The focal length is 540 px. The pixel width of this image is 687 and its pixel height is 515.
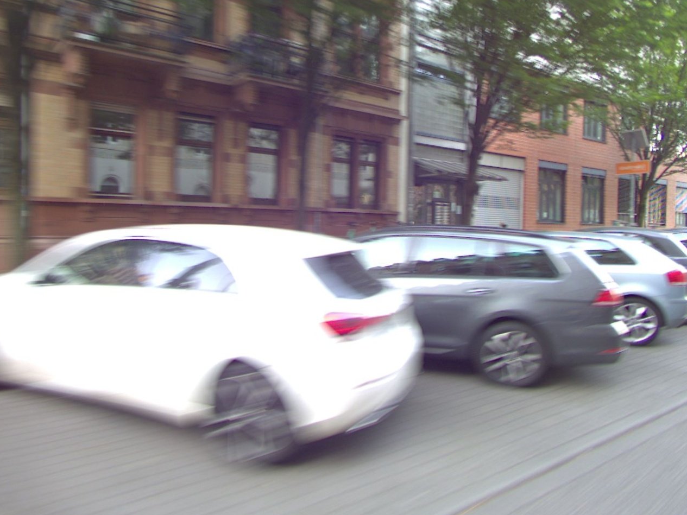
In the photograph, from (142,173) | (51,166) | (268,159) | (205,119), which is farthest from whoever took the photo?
(268,159)

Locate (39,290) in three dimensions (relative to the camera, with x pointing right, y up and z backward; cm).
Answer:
(-234, -25, -396)

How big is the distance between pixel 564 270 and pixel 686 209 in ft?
110

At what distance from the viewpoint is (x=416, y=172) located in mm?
18183

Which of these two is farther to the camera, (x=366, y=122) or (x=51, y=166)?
(x=366, y=122)

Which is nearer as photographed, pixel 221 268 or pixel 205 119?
pixel 221 268

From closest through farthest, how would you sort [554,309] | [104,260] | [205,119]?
[104,260]
[554,309]
[205,119]

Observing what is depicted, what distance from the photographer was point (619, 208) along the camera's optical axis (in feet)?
89.9

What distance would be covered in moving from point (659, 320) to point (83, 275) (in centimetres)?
684

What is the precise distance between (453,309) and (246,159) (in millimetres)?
12279

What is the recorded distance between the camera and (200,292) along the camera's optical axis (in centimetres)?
353

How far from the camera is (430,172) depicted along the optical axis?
17.7m

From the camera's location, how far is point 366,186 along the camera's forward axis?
717 inches

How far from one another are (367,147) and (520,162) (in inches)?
286

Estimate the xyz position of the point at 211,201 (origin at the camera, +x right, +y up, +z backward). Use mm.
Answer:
(-3208, 1318, -12796)

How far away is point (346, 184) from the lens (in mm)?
19058

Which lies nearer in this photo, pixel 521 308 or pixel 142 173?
pixel 521 308

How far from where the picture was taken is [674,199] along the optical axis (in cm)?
3173

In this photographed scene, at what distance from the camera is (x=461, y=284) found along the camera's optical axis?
17.7 feet

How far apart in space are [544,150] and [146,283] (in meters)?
22.0

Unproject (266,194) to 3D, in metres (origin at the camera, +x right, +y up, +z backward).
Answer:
(-2.25, 1.80, -15.60)

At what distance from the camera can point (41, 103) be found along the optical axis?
1032 cm

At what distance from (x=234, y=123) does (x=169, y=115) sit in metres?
1.70
